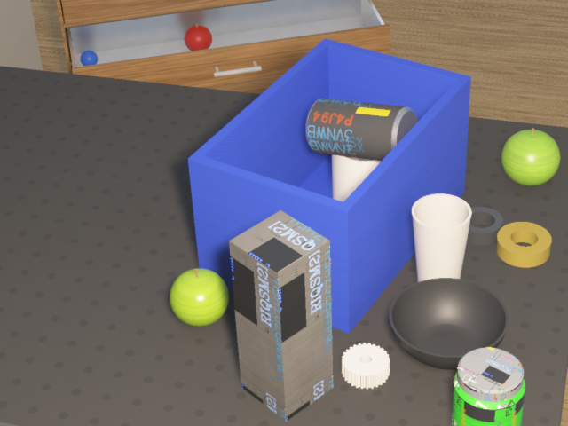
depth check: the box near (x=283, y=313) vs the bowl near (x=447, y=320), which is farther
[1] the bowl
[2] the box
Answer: 1
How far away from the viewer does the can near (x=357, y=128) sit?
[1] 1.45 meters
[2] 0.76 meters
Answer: 1
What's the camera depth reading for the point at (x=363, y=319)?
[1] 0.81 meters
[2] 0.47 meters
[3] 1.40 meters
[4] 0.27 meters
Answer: 3
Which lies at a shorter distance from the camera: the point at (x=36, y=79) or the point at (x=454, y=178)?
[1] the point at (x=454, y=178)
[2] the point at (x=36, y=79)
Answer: 1
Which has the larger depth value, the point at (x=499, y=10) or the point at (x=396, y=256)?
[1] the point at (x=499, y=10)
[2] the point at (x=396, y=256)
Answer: 1
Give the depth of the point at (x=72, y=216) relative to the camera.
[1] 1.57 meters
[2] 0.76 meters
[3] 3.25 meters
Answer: 1
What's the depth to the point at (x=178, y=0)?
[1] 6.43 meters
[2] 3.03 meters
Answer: 2
